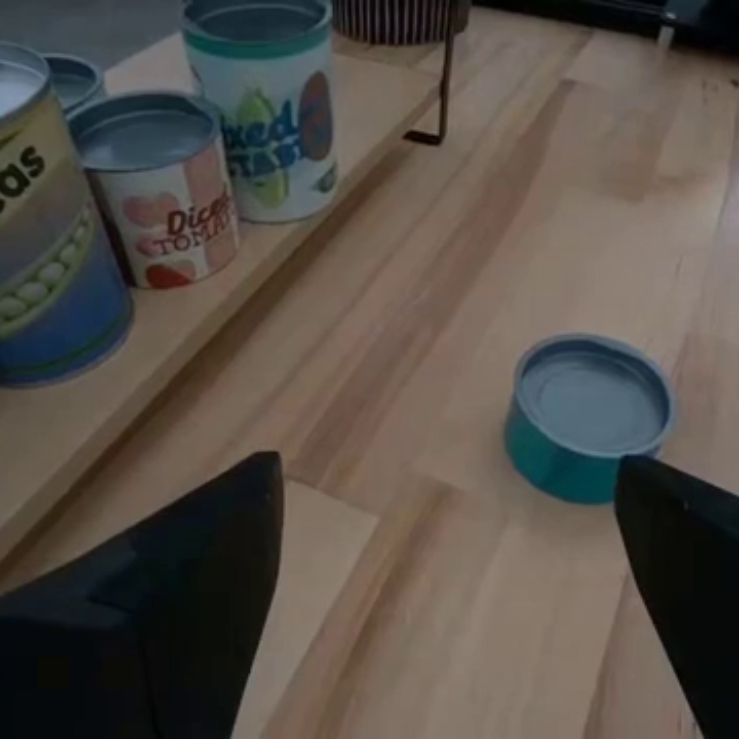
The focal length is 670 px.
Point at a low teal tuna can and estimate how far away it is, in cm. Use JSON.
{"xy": [588, 417], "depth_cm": 27.5}
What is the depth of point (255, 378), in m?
0.317
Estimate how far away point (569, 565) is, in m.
0.257
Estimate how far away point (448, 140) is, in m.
0.469
